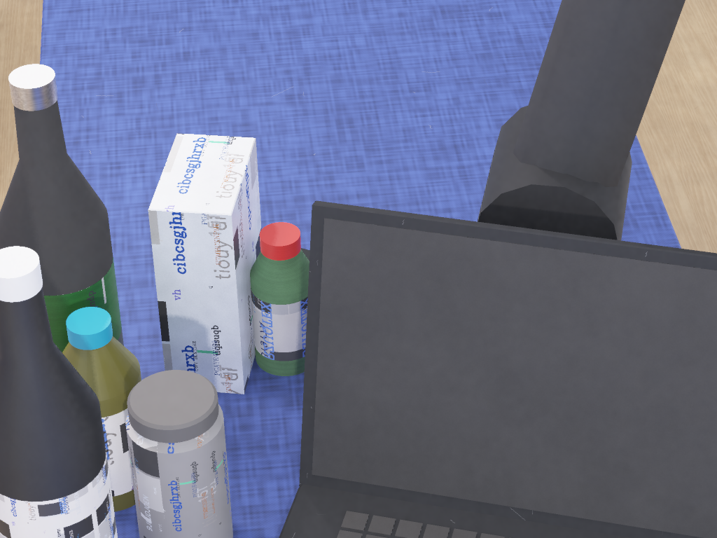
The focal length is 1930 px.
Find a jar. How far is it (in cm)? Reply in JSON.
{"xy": [178, 457], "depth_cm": 124.2}
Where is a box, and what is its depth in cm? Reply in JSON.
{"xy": [207, 256], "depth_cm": 138.1}
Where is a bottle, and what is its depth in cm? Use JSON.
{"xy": [280, 300], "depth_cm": 142.9}
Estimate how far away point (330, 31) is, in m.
1.880
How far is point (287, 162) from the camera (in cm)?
170.3
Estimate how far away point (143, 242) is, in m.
1.613
